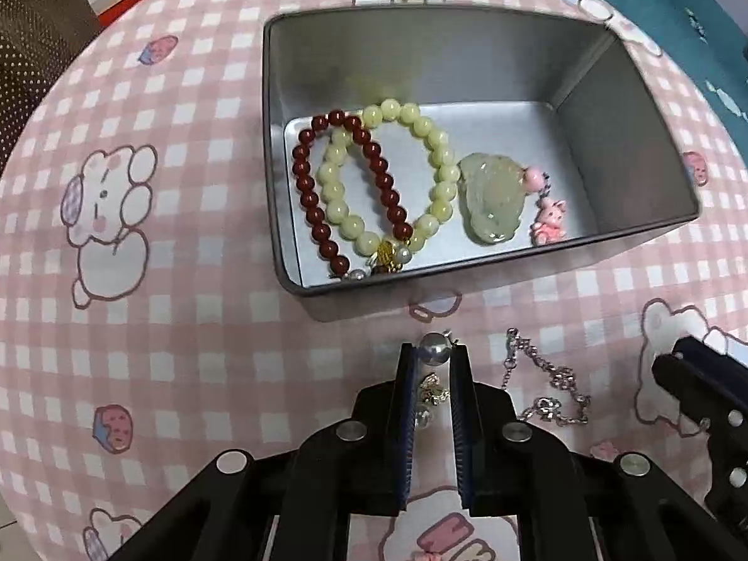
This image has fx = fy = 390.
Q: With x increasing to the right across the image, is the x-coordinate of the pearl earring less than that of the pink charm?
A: yes
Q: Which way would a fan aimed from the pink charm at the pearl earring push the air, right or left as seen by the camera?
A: left
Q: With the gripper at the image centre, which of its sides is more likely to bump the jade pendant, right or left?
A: right
